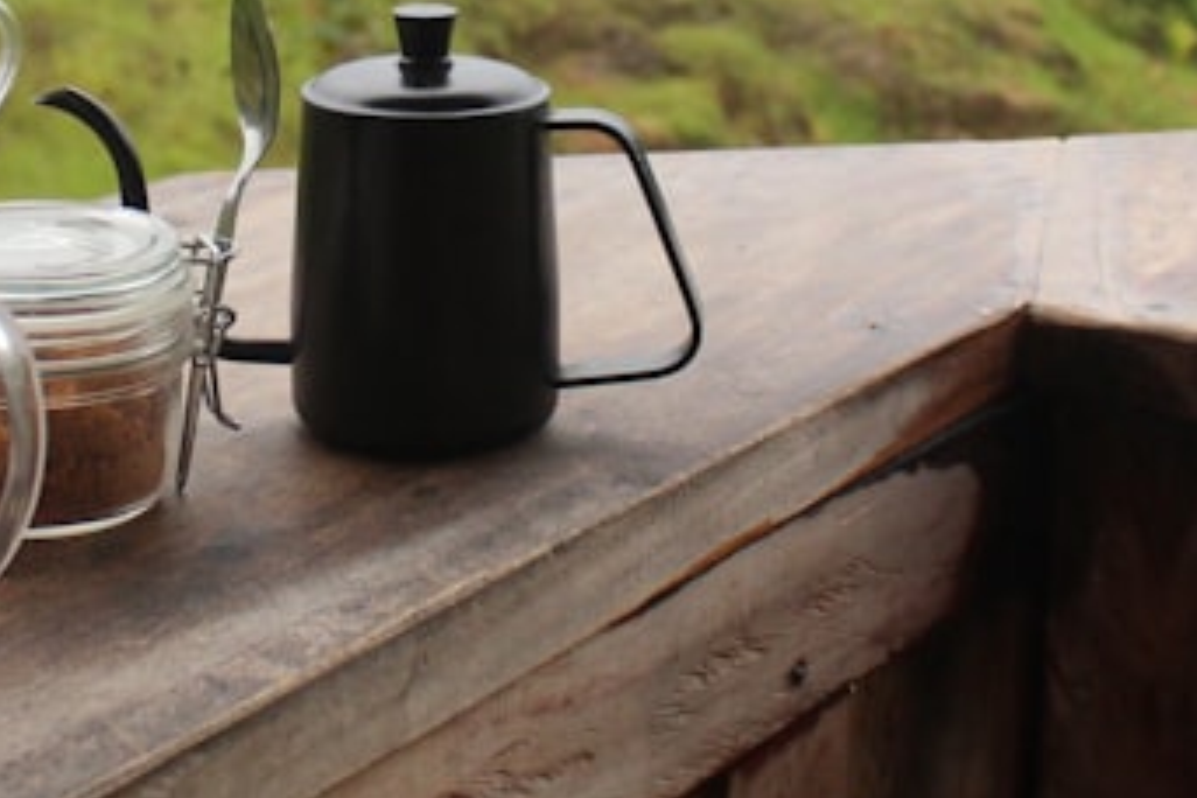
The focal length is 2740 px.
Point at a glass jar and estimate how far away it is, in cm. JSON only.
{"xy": [78, 362], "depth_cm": 69.4}
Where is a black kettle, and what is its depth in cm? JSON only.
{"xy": [439, 253], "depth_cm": 75.9}
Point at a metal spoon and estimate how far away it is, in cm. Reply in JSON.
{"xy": [253, 141], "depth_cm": 77.8}
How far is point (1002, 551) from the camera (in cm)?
91.2
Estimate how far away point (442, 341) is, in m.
0.758
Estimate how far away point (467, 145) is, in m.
0.754
